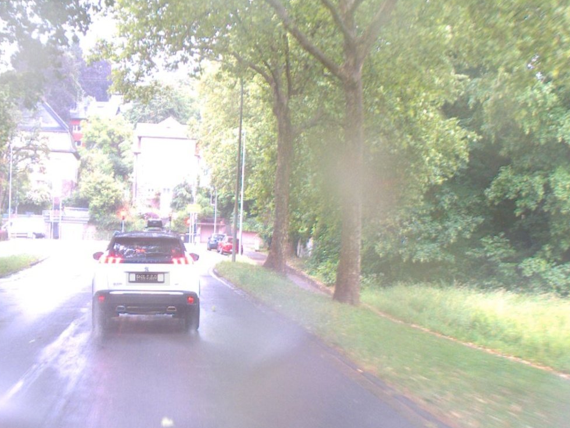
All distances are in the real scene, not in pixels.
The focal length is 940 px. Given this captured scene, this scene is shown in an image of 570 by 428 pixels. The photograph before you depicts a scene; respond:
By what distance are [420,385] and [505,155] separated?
125 feet

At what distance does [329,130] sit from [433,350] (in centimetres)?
2917

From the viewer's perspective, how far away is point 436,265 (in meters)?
49.7

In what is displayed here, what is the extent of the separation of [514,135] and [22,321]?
37.4 metres

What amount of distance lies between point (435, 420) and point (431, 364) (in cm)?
265

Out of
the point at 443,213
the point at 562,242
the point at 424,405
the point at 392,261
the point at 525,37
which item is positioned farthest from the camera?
the point at 392,261

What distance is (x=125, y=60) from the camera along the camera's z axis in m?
38.5

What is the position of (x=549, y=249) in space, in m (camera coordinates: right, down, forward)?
(12.00, 1.57, 44.22)

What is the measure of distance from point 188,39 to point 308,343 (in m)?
21.1

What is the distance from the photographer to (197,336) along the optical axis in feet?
47.1

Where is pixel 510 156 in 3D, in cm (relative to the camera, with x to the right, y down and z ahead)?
(1275, -309, 5498)

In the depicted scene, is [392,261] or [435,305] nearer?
[435,305]

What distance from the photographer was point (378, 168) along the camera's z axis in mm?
40926

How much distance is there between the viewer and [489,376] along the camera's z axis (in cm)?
950

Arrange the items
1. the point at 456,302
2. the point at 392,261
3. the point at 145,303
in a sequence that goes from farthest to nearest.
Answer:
the point at 392,261 → the point at 456,302 → the point at 145,303

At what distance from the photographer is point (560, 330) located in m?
25.5

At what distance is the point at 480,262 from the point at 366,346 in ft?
130

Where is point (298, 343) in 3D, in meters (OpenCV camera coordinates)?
(0.19, 1.80, 13.72)

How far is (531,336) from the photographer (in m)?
27.0

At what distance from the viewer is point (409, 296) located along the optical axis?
142 feet

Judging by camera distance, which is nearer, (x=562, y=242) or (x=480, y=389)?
(x=480, y=389)

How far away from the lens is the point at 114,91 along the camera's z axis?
133 ft

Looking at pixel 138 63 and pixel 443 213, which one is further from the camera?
pixel 443 213
